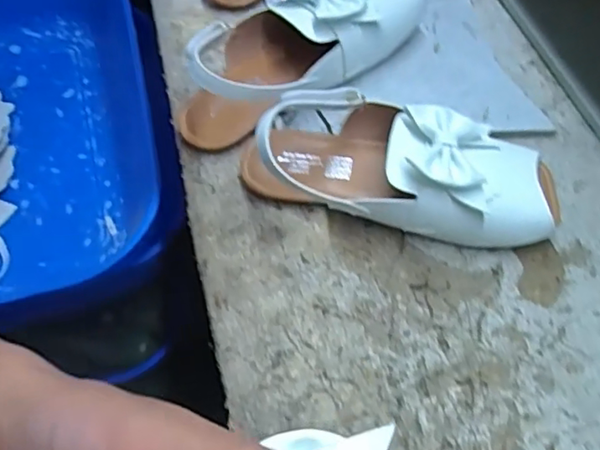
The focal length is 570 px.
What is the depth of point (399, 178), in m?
0.345
